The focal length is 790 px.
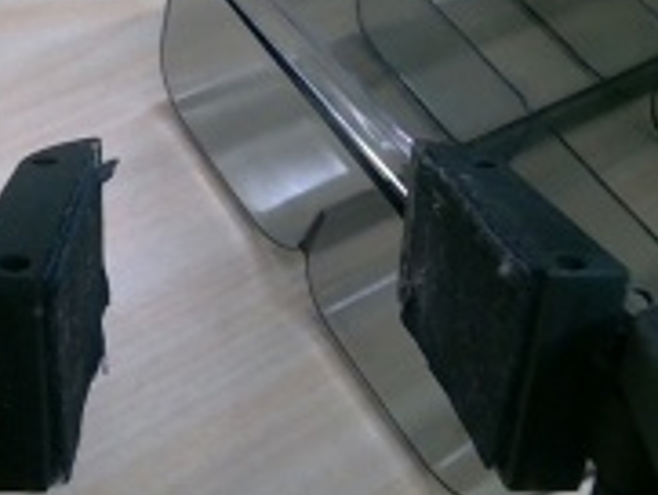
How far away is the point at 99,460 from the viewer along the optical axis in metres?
0.143

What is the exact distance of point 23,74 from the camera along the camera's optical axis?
0.593ft

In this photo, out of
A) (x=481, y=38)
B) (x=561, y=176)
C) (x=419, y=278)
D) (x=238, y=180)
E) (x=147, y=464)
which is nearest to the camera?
(x=419, y=278)

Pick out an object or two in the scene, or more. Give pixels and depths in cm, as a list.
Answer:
- box [601, 45]: 25.0 cm

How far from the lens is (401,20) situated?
9.07 inches

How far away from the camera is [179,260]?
0.169 meters

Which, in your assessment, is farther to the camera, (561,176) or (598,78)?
(598,78)

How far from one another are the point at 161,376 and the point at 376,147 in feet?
0.207

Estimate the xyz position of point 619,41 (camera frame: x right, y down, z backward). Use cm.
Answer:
(8.7, -6.3, -25.4)

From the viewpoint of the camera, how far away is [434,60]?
226 millimetres

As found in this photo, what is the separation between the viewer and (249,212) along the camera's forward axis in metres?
0.181

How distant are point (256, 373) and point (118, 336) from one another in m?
0.029

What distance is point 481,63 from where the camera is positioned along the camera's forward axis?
232 mm

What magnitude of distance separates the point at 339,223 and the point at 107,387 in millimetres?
55

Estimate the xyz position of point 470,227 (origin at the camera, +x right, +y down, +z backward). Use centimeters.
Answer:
(1.5, -0.2, -9.2)

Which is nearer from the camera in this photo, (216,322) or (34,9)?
(216,322)

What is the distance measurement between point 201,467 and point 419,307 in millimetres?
62

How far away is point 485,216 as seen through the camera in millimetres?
91
